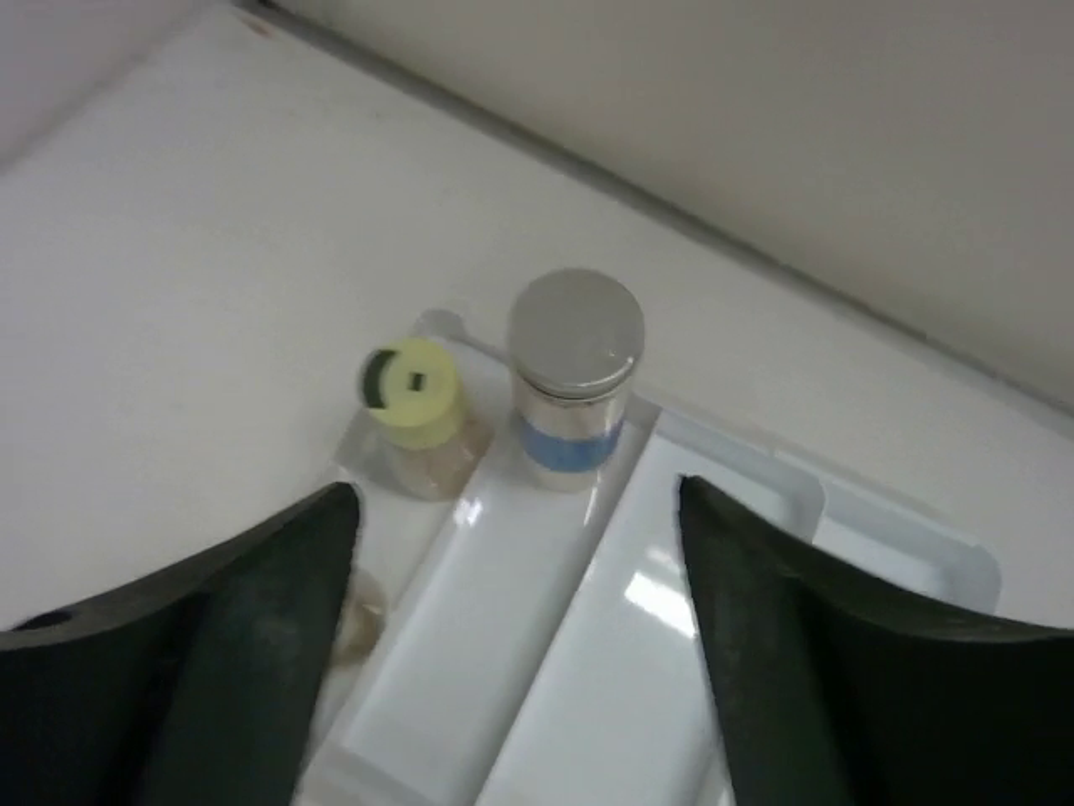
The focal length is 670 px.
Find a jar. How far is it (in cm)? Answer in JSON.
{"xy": [576, 331], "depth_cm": 27.1}
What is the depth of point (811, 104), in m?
0.37
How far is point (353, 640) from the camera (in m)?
0.36
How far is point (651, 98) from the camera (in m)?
0.42
